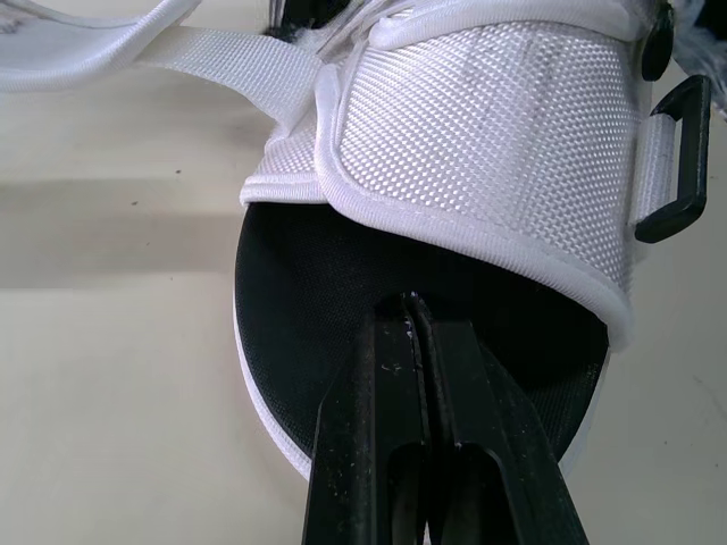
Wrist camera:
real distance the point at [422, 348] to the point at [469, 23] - 7.2 cm.
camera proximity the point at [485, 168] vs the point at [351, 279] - The point at [485, 168].
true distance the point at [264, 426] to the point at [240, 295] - 3.4 cm.
